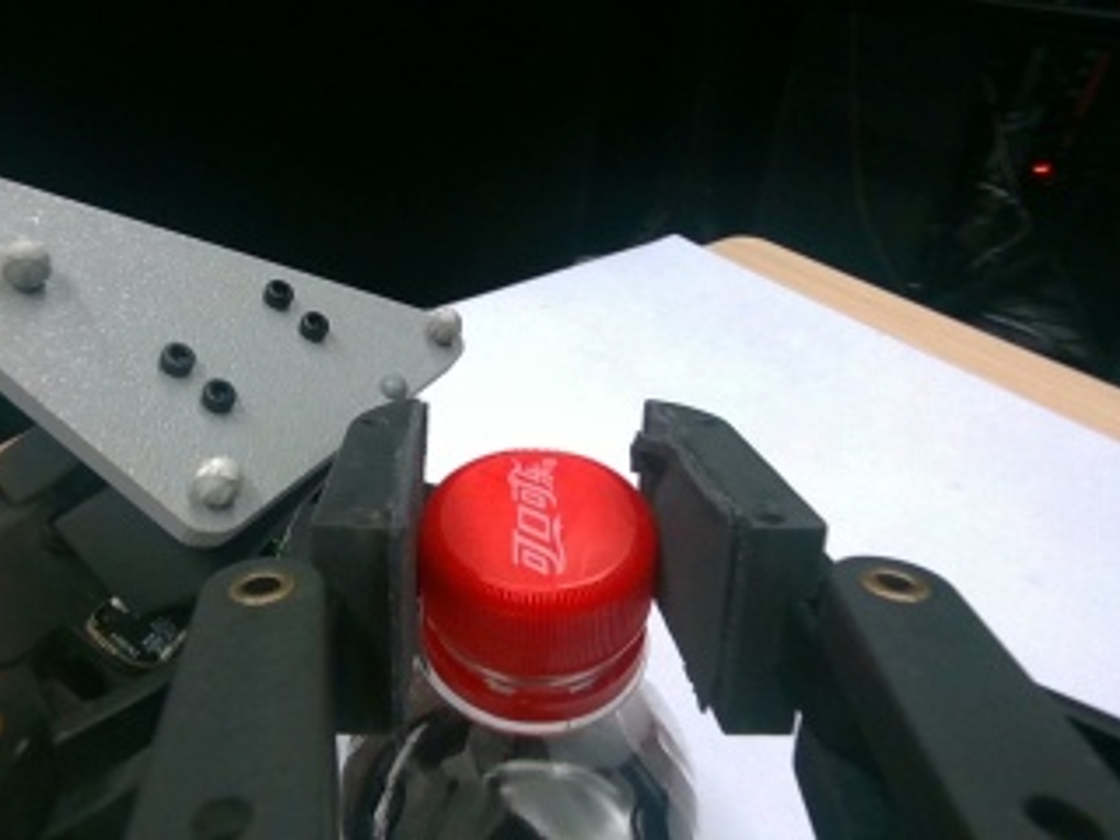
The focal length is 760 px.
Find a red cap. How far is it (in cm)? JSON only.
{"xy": [537, 523], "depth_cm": 9.3}
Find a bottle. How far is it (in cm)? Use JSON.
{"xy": [512, 593], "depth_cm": 8.4}
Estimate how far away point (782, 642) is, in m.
0.078
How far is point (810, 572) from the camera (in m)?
0.075
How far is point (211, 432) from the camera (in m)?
0.098
